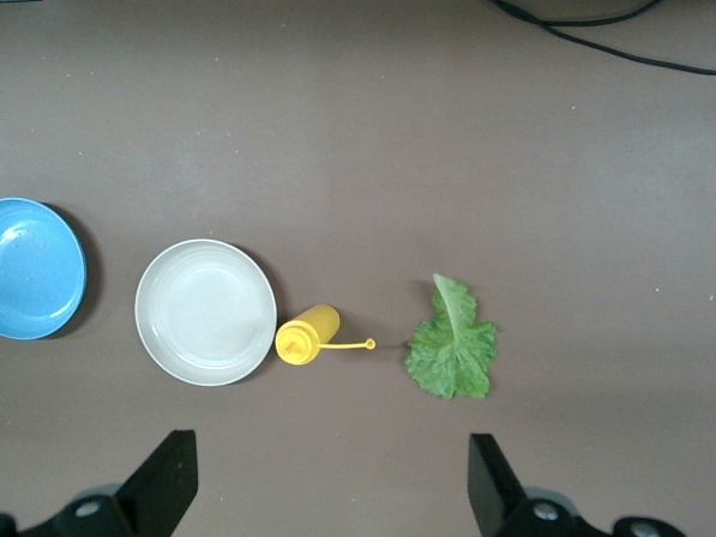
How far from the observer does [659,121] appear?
0.56 metres

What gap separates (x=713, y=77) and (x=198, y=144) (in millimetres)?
649

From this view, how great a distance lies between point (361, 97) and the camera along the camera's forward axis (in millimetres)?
599

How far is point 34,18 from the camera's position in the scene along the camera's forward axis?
0.65 m

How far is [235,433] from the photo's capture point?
2.142 feet

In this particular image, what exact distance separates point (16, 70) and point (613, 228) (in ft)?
2.73

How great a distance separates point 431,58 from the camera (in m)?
0.58

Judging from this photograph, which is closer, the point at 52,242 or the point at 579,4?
the point at 579,4

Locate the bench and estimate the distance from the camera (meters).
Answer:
(461, 130), 0.587 meters

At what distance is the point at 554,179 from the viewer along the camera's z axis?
0.58 m

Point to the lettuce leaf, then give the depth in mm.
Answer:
[452,344], 586 mm

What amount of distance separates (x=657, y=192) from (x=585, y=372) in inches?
9.53

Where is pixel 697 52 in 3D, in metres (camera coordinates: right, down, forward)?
(0.407, -0.260, 0.547)

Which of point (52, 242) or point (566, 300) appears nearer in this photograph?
point (566, 300)

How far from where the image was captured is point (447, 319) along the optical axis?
1.952 feet

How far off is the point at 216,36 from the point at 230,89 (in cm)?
7.1

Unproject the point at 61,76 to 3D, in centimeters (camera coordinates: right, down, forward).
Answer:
(-40.9, -26.6, 64.8)

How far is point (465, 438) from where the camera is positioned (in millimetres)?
613
